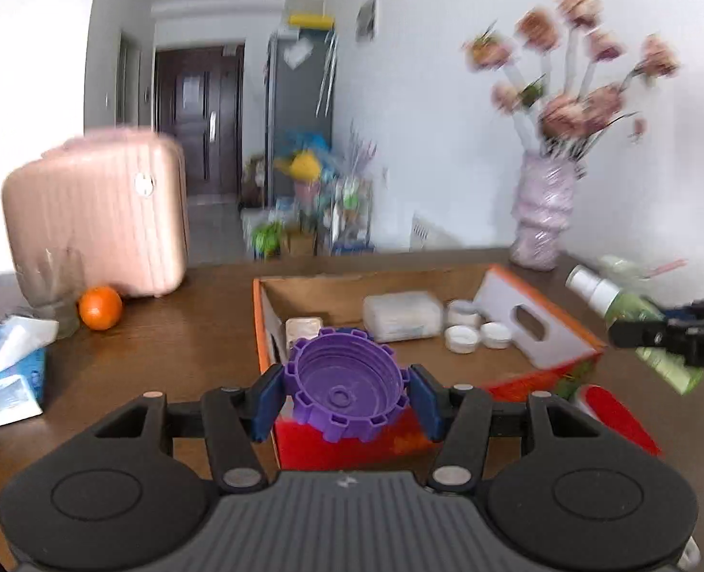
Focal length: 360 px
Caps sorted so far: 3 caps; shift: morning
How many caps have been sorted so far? 3 caps have been sorted so far.
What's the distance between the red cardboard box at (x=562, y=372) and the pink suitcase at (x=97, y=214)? 1.9 ft
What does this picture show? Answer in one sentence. A robot gripper holds a purple toothed cap in front of an open box on a wooden table.
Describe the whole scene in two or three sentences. A black gripper with blue fingertips grips a purple toothed piece above a brown table. On the table are an open red-edged box with white items inside, a pink suitcase, an orange fruit and a tall vase of dried-looking pink flowers. Behind the table, a hallway leads to a dark door.
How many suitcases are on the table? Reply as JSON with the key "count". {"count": 1}
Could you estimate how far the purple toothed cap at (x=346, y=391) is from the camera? 0.5 ft
